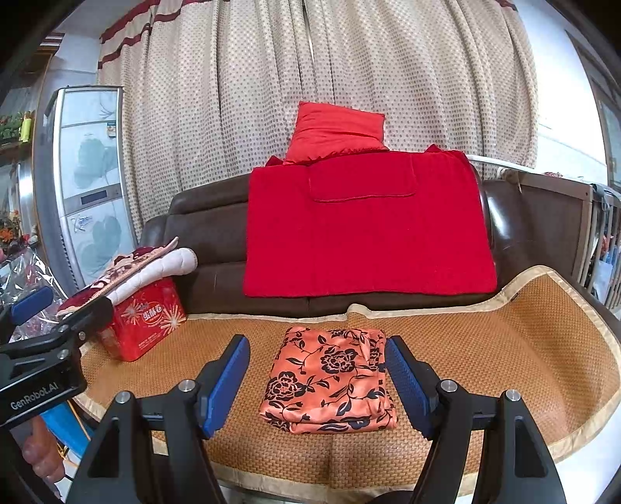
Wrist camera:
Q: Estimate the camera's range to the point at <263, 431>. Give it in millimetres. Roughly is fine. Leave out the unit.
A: 376
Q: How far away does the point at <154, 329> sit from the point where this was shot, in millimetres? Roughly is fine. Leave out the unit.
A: 621
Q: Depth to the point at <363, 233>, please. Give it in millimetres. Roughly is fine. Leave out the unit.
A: 749
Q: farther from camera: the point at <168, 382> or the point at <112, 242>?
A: point at <112, 242>
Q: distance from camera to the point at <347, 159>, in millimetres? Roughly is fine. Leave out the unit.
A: 791
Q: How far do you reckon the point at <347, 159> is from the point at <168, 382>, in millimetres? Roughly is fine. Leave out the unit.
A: 908
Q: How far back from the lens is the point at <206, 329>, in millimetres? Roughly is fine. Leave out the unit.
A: 714
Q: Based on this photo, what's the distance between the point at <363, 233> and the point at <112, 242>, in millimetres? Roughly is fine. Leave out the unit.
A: 1257
